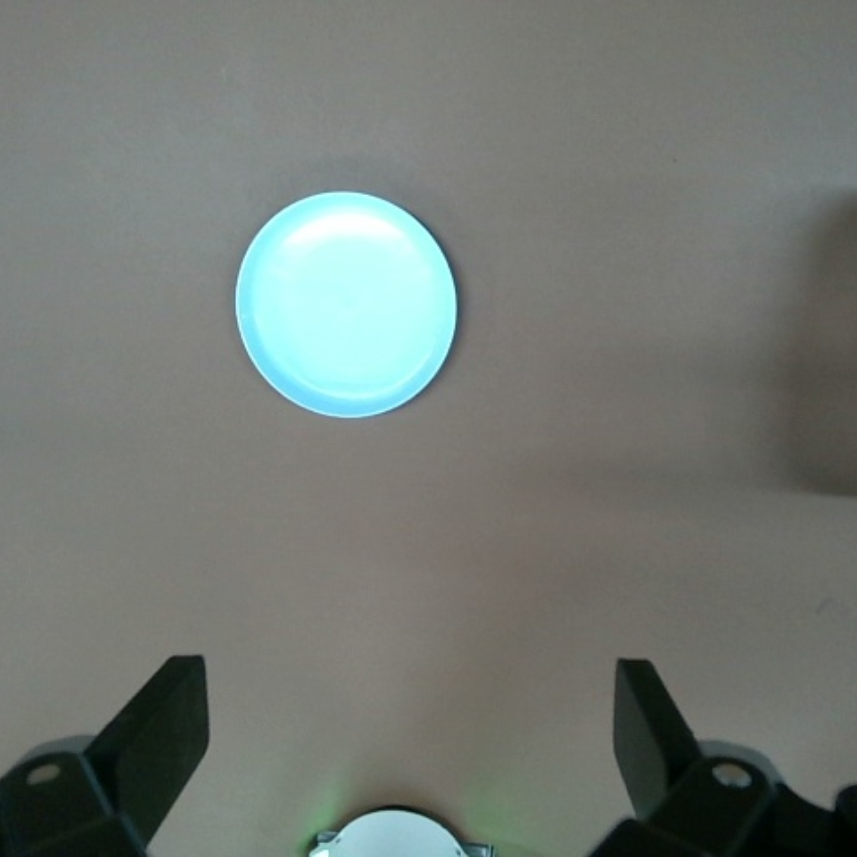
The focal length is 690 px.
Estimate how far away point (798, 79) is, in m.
0.53
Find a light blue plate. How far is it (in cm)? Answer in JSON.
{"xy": [347, 293], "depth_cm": 58.2}
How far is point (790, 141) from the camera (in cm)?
53.9
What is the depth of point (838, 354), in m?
0.58
